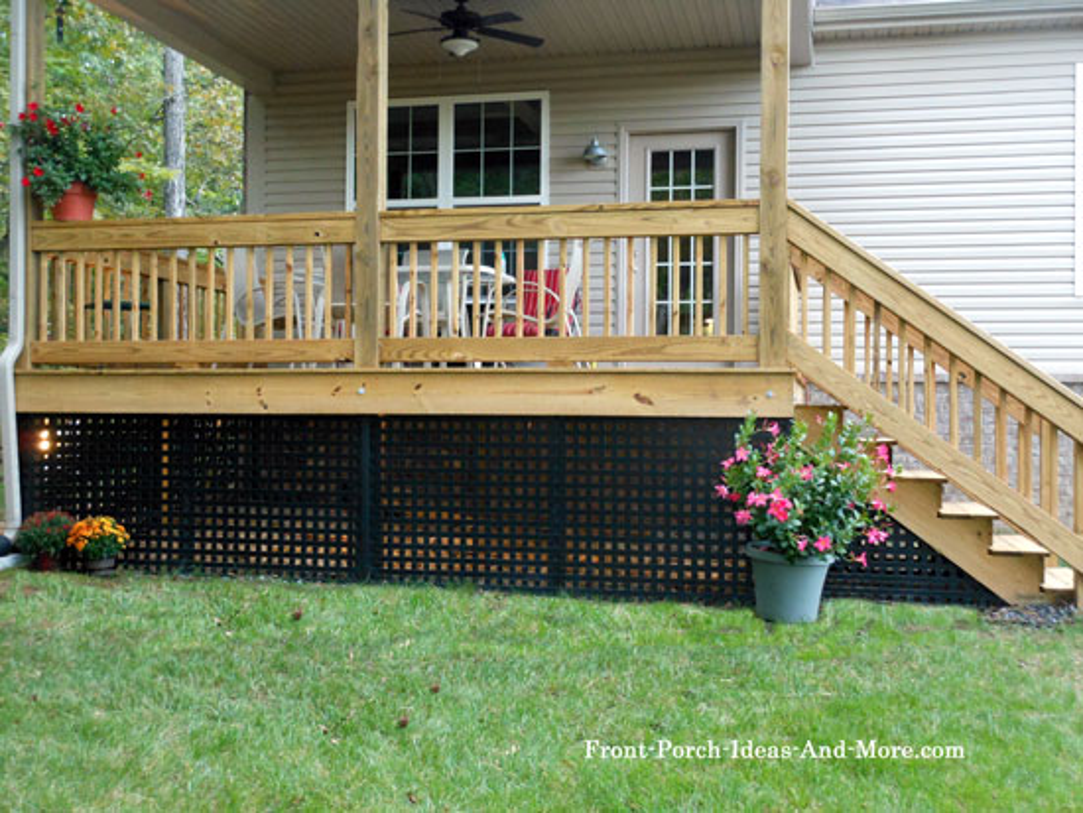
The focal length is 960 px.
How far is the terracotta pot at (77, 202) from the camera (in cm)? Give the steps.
Endpoints: (52, 207), (95, 207)
Actual size ≈ 23.2 cm
Apparent size = 95 − 52 = 43 px
Distance = focal length × actual size / apparent size = 960 × 23.2 / 43 = 518.0 cm
